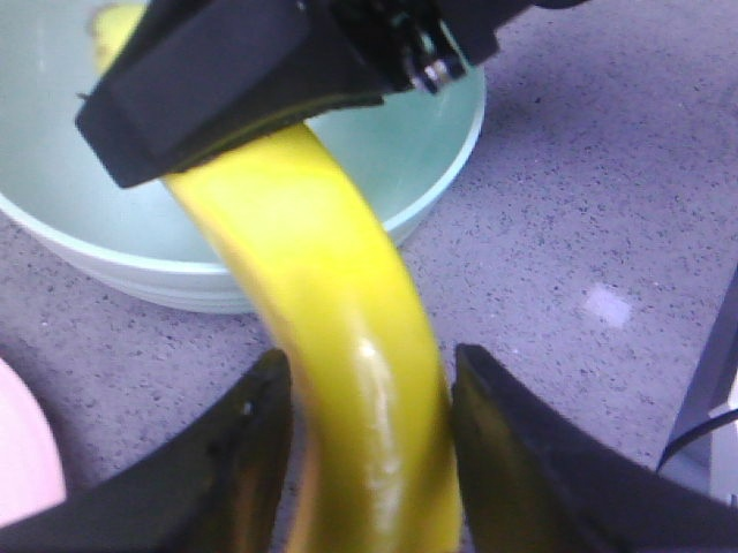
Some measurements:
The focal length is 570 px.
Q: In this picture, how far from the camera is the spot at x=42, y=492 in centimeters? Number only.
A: 19.3
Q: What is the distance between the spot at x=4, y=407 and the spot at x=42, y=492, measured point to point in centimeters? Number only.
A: 3.7
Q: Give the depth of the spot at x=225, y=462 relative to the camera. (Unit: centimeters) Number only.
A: 7.0
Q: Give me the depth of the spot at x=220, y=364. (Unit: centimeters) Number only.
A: 25.1
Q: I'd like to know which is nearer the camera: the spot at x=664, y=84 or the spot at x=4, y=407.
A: spot at x=4, y=407
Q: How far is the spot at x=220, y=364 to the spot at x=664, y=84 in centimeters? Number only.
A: 35.6
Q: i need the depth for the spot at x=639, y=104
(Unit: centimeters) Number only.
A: 38.9
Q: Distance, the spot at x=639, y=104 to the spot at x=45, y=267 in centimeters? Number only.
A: 37.1
